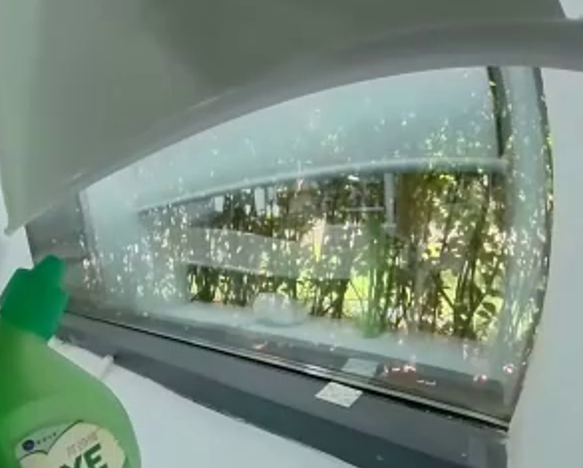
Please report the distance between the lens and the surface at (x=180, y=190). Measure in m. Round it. 0.73 metres
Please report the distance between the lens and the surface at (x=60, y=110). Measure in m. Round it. 0.31 metres
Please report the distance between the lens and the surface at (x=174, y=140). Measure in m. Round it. 0.22 metres
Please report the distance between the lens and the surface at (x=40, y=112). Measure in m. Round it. 0.34 metres
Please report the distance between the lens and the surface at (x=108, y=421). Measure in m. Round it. 0.12 metres
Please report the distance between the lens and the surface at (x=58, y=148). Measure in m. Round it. 0.32 metres
